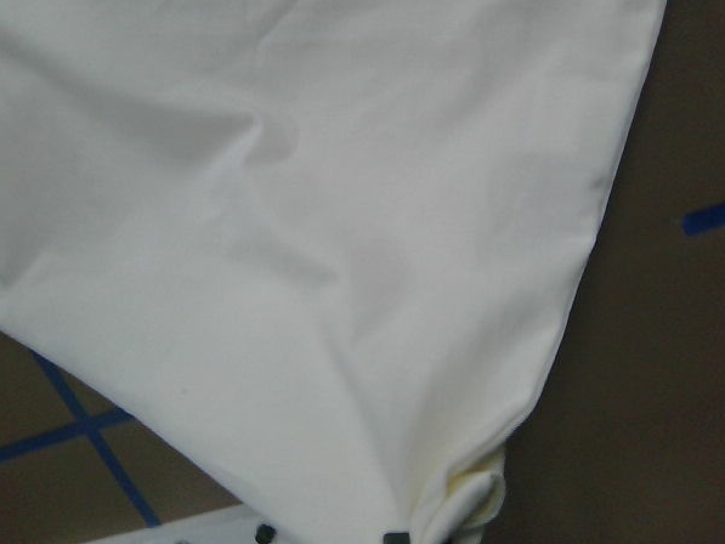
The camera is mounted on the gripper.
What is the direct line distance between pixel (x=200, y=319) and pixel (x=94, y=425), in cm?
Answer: 12.3 centimetres.
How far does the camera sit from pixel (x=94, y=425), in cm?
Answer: 33.5 centimetres.
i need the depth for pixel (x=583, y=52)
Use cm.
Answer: 20.9 centimetres.
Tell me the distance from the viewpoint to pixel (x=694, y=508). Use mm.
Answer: 265 millimetres.
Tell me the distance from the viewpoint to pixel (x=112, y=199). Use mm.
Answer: 272 millimetres.
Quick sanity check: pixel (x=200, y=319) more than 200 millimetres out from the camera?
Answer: Yep.
